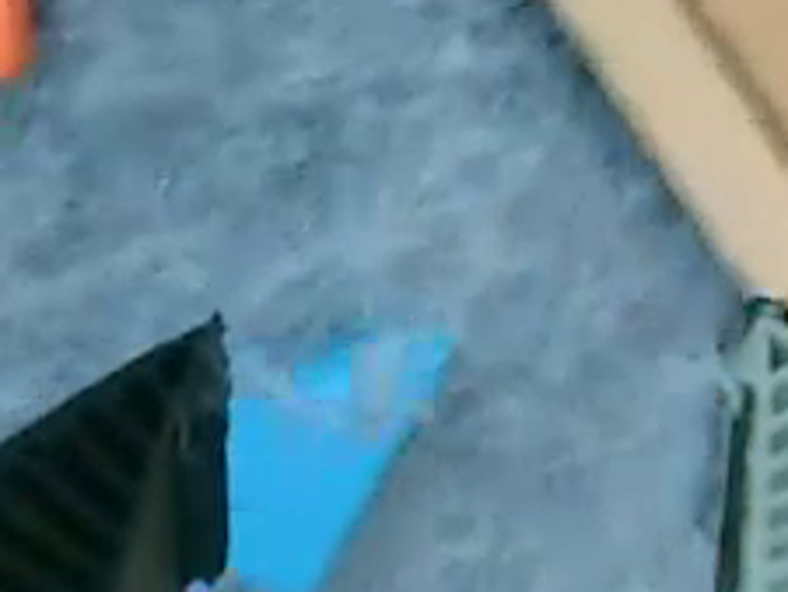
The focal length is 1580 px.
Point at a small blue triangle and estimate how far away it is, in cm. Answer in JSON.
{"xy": [316, 436], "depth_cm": 16.0}
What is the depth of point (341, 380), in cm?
15.8
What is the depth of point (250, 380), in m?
0.165
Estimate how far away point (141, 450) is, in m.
0.110
